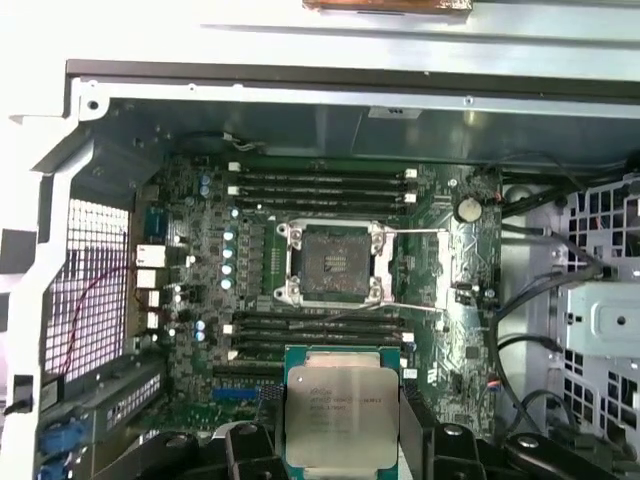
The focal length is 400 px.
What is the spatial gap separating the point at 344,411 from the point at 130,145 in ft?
0.680

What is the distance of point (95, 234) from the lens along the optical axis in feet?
0.862

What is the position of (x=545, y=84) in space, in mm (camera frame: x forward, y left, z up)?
(196, -113, 80)

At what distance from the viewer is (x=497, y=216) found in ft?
1.136

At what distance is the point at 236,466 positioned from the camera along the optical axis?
0.297ft

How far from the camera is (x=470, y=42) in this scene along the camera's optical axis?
1.224 feet

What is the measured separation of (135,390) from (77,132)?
0.183m

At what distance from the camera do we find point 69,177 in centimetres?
21.1

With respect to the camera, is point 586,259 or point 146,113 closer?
point 146,113

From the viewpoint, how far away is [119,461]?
93 mm

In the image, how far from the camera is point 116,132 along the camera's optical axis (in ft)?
0.751

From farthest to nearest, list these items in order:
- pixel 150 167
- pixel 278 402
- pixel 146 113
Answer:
pixel 150 167 > pixel 146 113 > pixel 278 402

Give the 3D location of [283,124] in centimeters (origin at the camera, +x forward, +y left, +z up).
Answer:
(25.7, 2.2, 7.8)

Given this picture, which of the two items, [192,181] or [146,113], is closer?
[146,113]

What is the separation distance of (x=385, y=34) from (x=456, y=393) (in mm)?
334

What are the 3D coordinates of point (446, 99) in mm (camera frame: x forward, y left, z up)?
(196, -64, 72)

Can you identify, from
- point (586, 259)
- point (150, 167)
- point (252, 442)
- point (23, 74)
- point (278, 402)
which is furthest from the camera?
point (586, 259)

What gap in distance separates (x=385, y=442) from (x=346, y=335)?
0.192 metres

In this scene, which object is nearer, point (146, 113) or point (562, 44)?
point (146, 113)

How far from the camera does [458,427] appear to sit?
113mm

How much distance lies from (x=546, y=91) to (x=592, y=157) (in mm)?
135

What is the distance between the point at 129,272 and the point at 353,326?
0.616 feet

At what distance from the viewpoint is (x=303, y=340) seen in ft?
1.110
